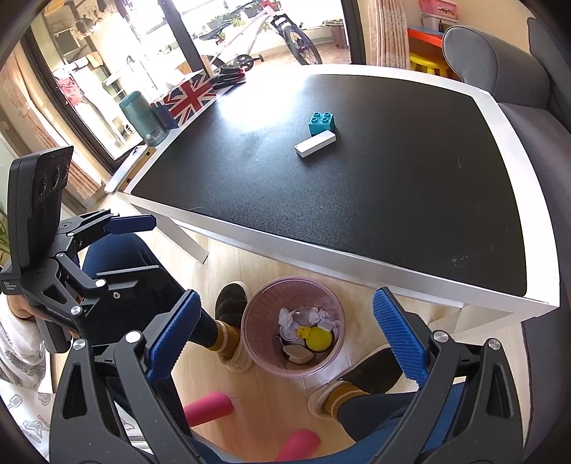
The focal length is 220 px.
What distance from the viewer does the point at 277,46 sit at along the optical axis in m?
2.118

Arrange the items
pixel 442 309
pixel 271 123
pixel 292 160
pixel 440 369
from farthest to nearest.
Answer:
pixel 442 309 > pixel 271 123 > pixel 292 160 > pixel 440 369

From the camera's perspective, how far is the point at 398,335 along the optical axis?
79mm

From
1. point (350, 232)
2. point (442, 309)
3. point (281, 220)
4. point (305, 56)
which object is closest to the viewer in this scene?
point (350, 232)

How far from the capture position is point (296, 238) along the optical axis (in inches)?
8.52

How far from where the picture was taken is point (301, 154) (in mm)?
272

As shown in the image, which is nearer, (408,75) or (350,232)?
(350,232)

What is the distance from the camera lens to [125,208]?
3.886 ft

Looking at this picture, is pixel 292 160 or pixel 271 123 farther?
pixel 271 123

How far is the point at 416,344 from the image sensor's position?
0.210 ft

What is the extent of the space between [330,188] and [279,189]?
60 mm

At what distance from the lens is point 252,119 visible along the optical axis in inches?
14.68

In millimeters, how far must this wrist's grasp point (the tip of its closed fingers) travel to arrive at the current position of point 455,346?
97

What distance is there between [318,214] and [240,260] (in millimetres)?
571

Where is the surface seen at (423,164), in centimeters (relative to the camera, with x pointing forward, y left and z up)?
(22.3, -17.1, 8.3)

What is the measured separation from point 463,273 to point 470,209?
7.9cm

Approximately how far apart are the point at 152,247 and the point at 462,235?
43.35 inches

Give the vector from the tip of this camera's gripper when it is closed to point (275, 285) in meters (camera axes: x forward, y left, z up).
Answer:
(0.331, 0.021, -0.077)

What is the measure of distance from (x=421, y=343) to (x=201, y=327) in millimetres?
453

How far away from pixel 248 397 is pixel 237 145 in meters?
0.647

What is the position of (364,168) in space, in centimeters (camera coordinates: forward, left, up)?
(24.1, -9.4, 7.5)

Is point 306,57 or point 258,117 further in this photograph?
point 306,57

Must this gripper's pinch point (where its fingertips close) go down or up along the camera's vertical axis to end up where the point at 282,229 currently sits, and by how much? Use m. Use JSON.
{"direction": "up", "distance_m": 0.039}

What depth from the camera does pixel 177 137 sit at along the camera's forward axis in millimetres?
435

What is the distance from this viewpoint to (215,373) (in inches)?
22.00

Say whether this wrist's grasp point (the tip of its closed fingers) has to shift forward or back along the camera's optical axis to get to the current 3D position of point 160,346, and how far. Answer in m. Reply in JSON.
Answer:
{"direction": "back", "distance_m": 0.065}

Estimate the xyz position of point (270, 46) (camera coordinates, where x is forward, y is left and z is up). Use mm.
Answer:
(2118, 193, 2426)
